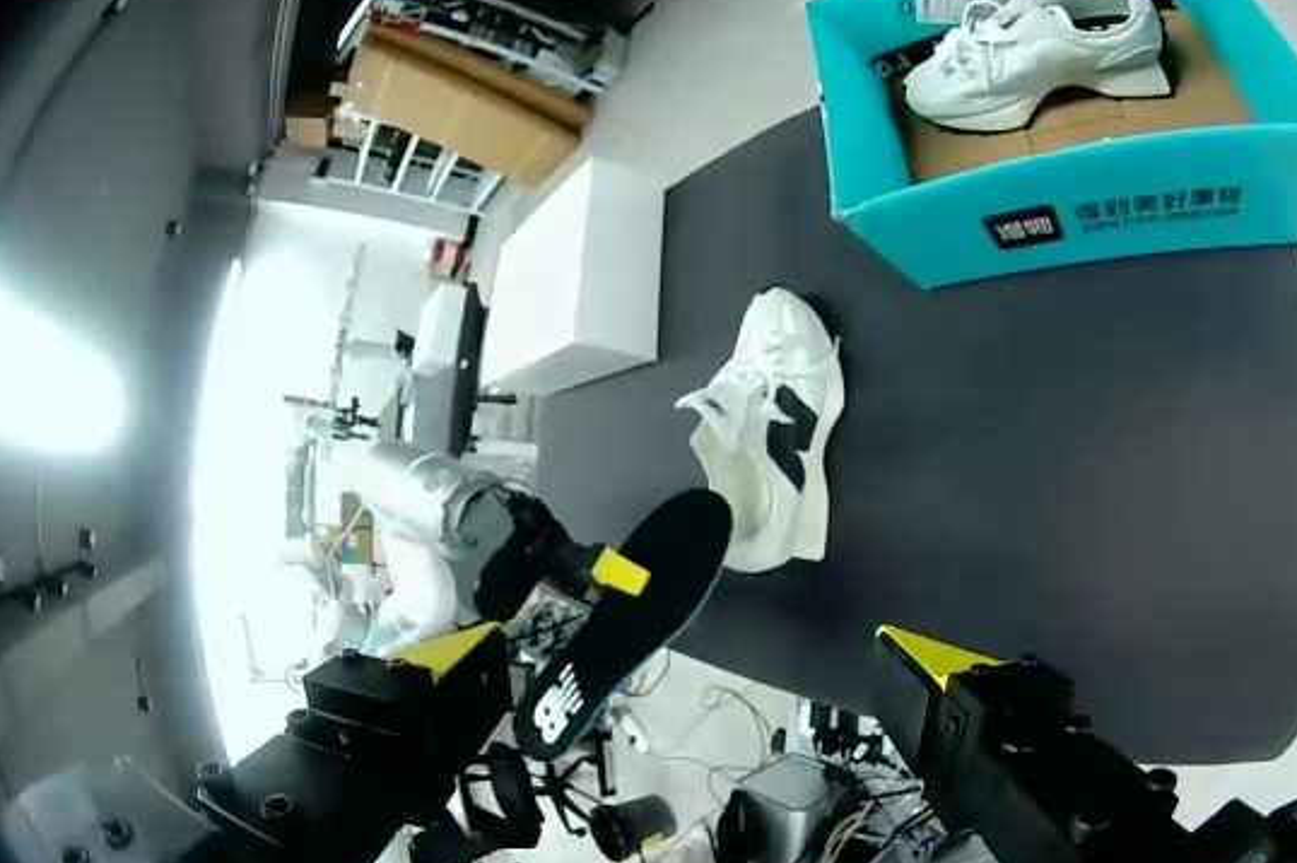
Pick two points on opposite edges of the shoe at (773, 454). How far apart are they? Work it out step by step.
Actual size ≈ 25.7 cm
Endpoints: (745, 315), (796, 560)
Size in the image = √((796 − 745)² + (560 − 315)²) = 250 px
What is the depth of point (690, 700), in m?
1.715
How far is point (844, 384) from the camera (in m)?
0.493
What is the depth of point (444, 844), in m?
1.588
